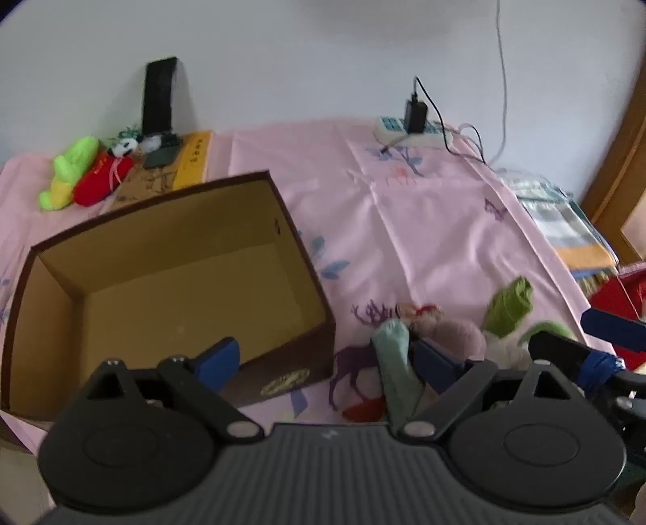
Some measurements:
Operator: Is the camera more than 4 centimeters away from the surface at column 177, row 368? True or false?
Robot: true
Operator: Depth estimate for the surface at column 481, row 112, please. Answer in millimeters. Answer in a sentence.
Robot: Looking through the camera, the surface at column 481, row 112 is about 640 millimeters away.
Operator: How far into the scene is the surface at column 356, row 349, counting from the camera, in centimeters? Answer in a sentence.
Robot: The surface at column 356, row 349 has a depth from the camera of 29.3 centimeters.
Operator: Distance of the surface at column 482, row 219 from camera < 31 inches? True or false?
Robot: true
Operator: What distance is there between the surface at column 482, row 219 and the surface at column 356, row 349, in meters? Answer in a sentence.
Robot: The real-world distance between the surface at column 482, row 219 and the surface at column 356, row 349 is approximately 0.298 meters.
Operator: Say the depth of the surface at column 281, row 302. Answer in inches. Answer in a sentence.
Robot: Along the camera's viewing axis, the surface at column 281, row 302 is 12.8 inches out.
